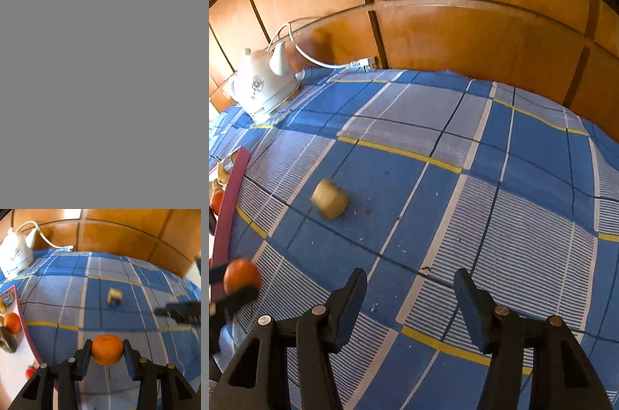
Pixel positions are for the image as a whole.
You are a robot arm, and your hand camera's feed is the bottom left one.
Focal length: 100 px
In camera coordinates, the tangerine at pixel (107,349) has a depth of 9.4 cm.
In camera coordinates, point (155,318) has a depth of 20.8 cm.
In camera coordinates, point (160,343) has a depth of 16.7 cm.
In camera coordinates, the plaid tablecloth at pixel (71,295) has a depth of 20.6 cm.
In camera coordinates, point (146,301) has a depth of 24.0 cm.
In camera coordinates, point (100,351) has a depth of 9.4 cm.
